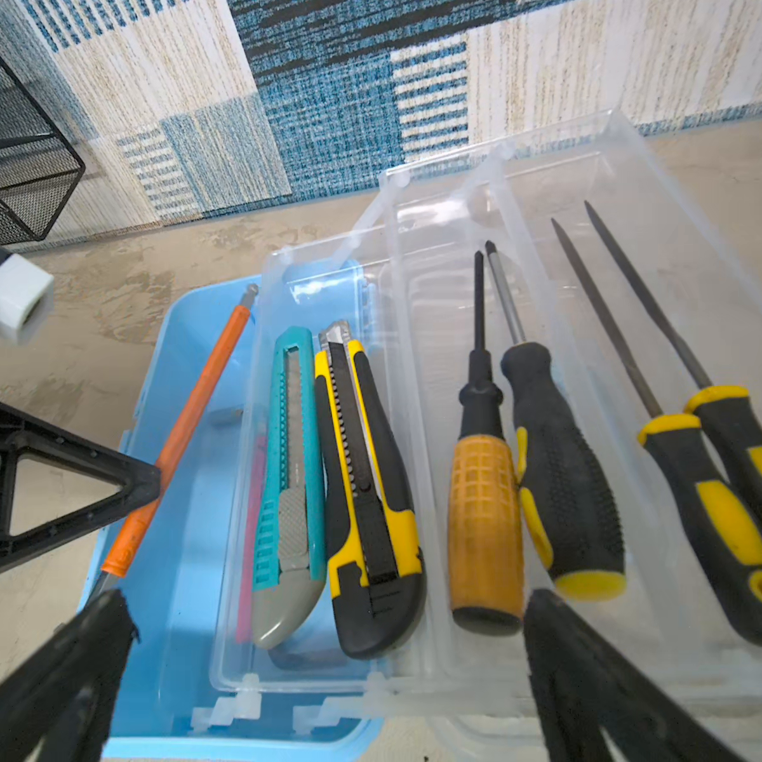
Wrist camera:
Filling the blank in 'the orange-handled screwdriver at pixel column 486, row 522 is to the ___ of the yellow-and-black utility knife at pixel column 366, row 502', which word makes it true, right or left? Right.
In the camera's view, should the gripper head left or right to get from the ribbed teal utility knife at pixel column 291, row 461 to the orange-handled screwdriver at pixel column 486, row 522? Right.
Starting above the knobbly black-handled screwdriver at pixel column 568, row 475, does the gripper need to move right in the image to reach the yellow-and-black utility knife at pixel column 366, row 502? No.
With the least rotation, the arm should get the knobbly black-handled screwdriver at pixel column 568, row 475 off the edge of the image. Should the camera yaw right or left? Left.
